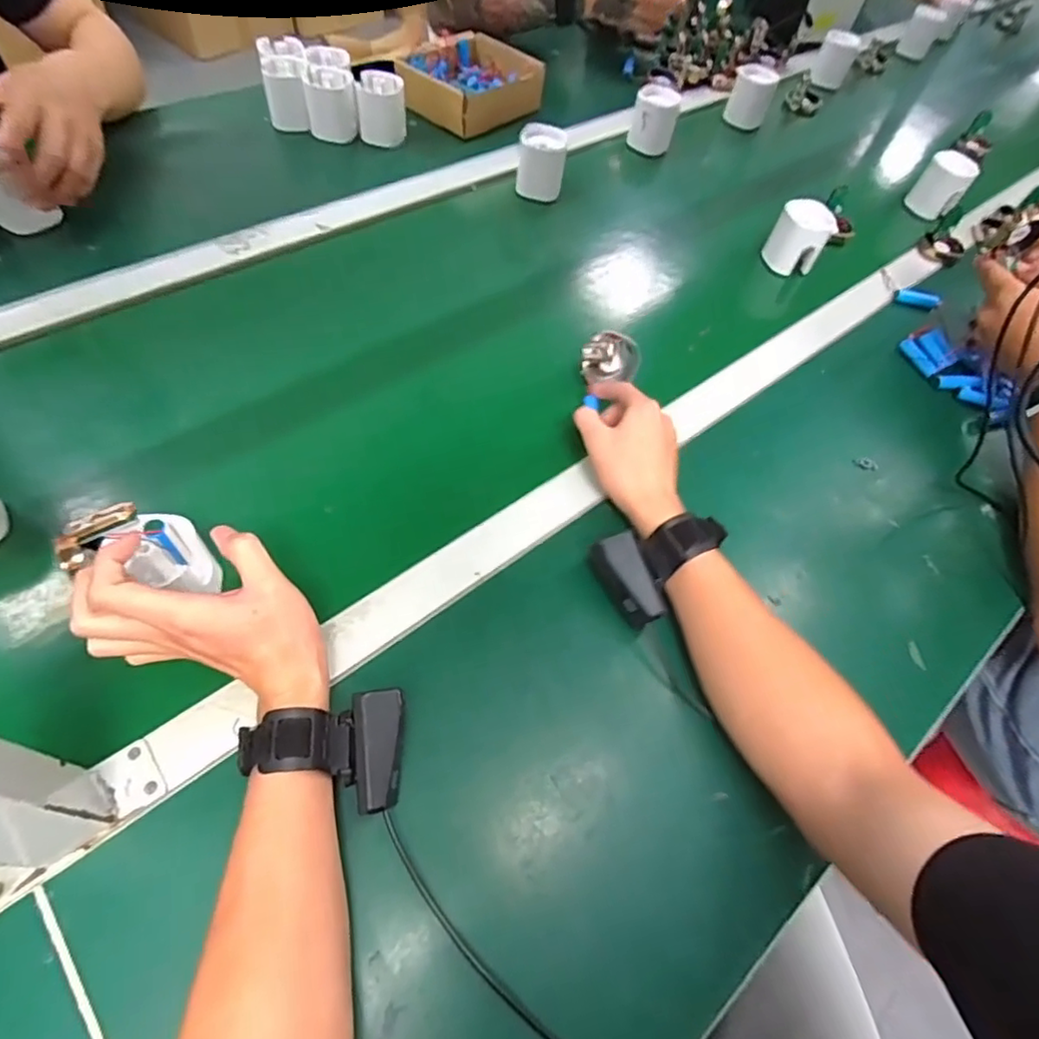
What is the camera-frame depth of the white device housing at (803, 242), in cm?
73.5
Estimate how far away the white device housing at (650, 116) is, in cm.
85.9
